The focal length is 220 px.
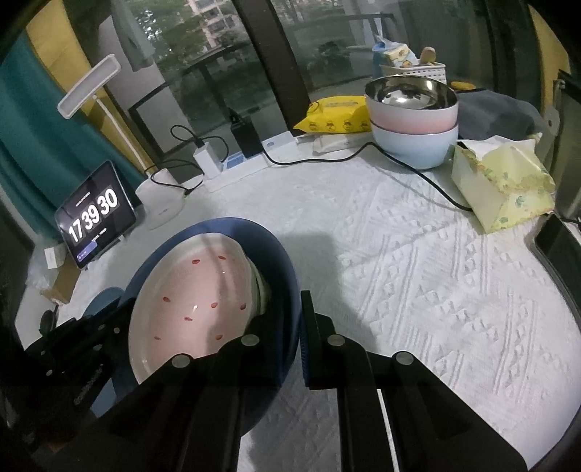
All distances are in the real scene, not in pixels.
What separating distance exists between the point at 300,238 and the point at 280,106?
14.87 inches

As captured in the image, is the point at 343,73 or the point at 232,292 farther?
the point at 343,73

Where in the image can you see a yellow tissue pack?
(505, 182)

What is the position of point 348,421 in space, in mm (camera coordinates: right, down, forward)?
(16, 48, 42)

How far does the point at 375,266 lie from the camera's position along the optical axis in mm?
190

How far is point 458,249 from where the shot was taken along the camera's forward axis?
163mm

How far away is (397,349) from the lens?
5.37 inches

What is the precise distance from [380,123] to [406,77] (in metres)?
0.097

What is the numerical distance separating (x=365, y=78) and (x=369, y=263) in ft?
6.902

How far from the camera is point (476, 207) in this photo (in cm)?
16.4

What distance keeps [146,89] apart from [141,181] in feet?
5.453

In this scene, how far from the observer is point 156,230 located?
38.4cm

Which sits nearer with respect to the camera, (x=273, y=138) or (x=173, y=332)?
(x=173, y=332)

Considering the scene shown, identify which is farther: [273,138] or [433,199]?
[273,138]

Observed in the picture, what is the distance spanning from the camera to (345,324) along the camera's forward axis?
0.545 feet

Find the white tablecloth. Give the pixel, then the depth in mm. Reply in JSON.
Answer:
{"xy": [436, 272], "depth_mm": 161}

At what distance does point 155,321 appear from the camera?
0.151 m

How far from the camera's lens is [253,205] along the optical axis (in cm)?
32.1

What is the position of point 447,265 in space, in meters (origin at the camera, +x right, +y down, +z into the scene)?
(0.141, 0.025, 0.160)
